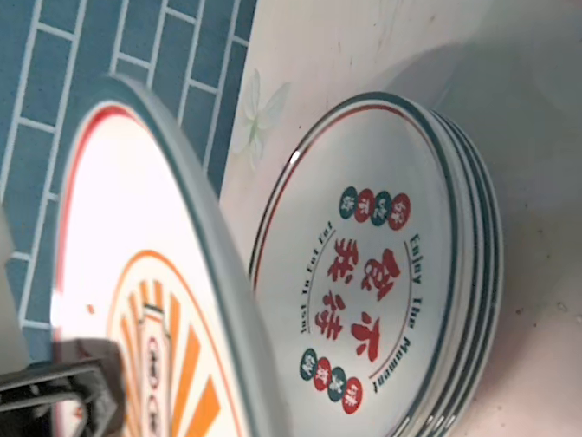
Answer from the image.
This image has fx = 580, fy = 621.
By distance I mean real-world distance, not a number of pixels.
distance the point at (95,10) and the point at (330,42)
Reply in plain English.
Around 0.290 metres, point to point.

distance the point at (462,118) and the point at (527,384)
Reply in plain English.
Around 0.142 metres, point to point.

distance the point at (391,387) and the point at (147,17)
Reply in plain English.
Around 0.512 metres, point to point.

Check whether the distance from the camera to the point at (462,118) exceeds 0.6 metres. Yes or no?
no

